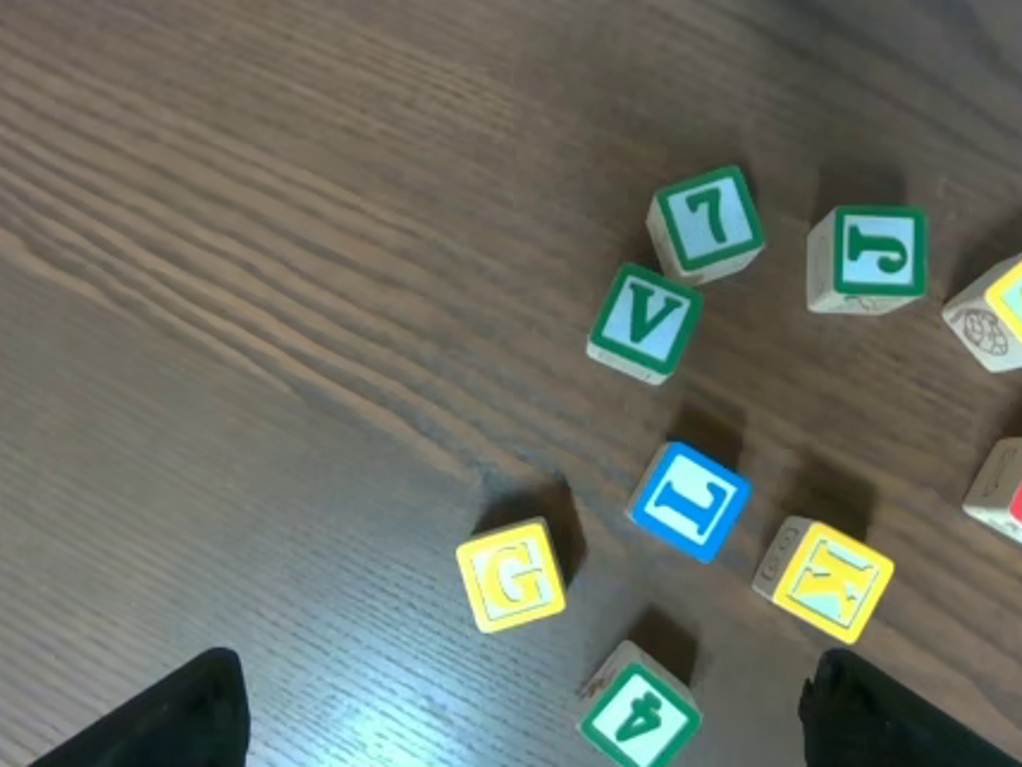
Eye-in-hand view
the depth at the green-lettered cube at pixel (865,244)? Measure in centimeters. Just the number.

25.4

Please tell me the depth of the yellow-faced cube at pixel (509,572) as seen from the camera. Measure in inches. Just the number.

10.1

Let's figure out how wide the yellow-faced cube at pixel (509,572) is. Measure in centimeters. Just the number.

3.1

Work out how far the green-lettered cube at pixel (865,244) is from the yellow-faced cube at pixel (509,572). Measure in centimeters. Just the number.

15.9

